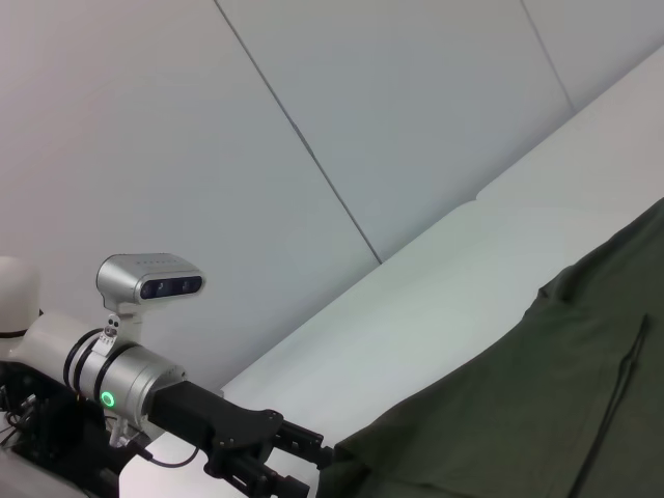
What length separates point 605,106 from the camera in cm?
90.6

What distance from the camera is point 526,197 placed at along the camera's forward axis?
796 mm

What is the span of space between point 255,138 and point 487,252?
332mm

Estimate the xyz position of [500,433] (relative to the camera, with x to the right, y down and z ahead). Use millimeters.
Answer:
(115, 129, 448)

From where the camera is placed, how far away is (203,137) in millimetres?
802

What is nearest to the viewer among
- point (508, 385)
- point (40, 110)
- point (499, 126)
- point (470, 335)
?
point (508, 385)

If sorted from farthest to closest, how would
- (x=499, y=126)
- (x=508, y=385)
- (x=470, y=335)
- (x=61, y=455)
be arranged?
1. (x=61, y=455)
2. (x=499, y=126)
3. (x=470, y=335)
4. (x=508, y=385)

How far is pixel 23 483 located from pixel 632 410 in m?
1.83

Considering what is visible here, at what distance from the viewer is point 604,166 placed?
738mm

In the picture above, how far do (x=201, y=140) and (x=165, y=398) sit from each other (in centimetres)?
40.3

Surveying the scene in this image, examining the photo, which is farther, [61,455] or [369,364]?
[61,455]

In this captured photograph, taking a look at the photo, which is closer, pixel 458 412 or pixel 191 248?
pixel 458 412

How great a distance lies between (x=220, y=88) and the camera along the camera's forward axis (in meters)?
0.80

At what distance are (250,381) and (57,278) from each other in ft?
0.88

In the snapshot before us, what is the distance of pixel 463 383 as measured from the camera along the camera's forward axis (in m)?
0.52

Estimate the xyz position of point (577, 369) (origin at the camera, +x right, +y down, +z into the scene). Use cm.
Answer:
(17.2, 8.5, 45.6)

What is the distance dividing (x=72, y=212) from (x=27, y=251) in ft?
0.23

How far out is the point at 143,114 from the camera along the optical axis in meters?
0.77

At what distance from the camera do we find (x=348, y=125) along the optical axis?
862 mm

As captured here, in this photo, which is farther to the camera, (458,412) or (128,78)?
(128,78)

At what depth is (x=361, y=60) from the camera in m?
0.85

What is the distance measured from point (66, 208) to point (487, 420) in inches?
21.87

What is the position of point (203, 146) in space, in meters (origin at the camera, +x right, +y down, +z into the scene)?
(-0.171, -0.134, 0.804)
